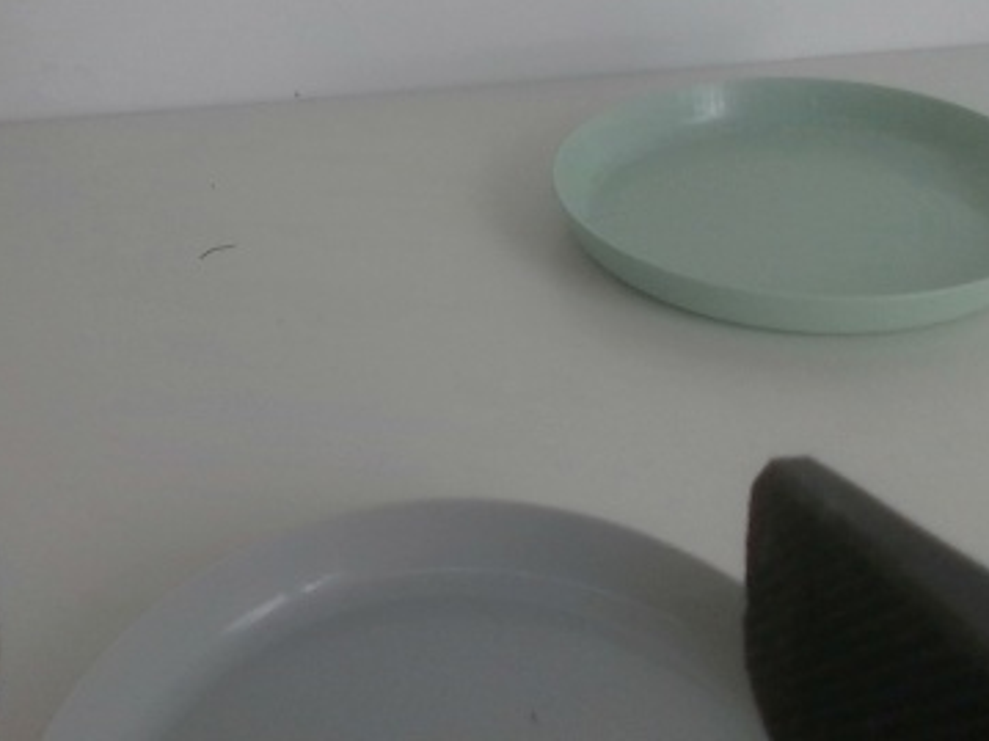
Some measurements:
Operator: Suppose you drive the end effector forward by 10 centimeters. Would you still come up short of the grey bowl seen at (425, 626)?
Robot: yep
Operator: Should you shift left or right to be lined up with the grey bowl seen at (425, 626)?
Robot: right
